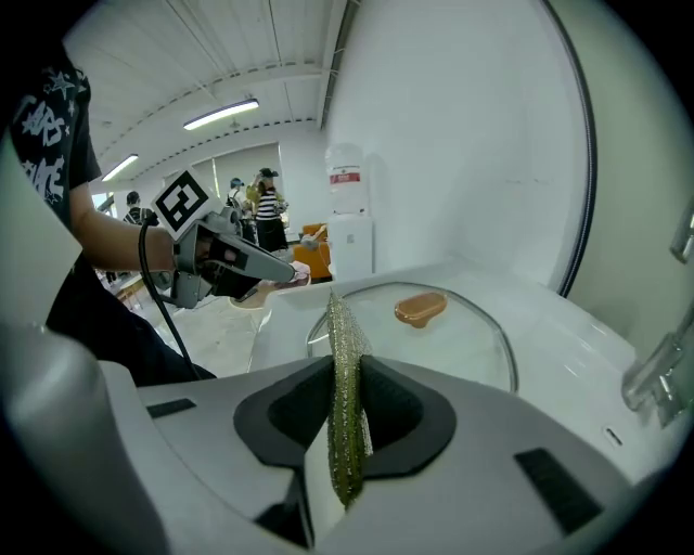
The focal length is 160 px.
[INFO] the spot at pixel <386, 130> vs the spot at pixel <221, 267> nearer camera: spot at pixel <221, 267>
[INFO] the spot at pixel <316, 166> vs the spot at pixel <399, 314> nearer camera: spot at pixel <399, 314>
[INFO] estimated depth of the spot at pixel <207, 221> (cm): 15
[INFO] distance from camera to the spot at pixel <406, 392> (cm): 6
[INFO] the spot at pixel <203, 221> depth (from camera) (cm): 14
[INFO] the spot at pixel <399, 314> → the spot at pixel <406, 392> length (cm): 13
[INFO] distance the spot at pixel <386, 130> to the spot at pixel <203, 221> (cm): 98
